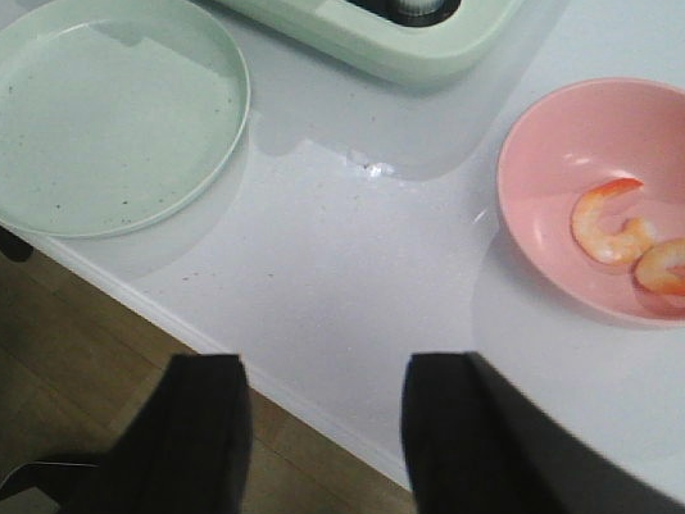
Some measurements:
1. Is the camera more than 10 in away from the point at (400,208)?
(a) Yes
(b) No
(a) Yes
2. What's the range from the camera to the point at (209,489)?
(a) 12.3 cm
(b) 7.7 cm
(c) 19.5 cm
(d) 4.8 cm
(b) 7.7 cm
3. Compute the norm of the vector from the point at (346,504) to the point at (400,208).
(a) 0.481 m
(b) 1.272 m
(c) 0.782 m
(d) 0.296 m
(c) 0.782 m
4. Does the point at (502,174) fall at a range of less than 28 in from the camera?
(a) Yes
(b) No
(a) Yes
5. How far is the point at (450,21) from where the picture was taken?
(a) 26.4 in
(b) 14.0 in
(b) 14.0 in
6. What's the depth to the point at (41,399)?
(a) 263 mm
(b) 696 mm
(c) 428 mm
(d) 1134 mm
(d) 1134 mm
